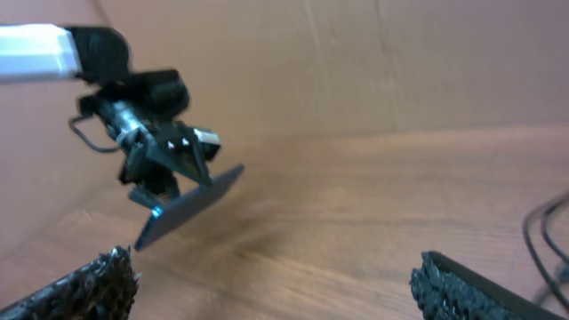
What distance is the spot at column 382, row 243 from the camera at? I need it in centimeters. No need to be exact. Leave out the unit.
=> 40
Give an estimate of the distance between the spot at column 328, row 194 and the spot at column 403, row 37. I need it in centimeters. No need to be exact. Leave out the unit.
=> 33
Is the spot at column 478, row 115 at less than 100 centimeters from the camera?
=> Yes.
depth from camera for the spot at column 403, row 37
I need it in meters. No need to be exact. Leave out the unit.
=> 0.54
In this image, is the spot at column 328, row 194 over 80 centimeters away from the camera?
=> No.
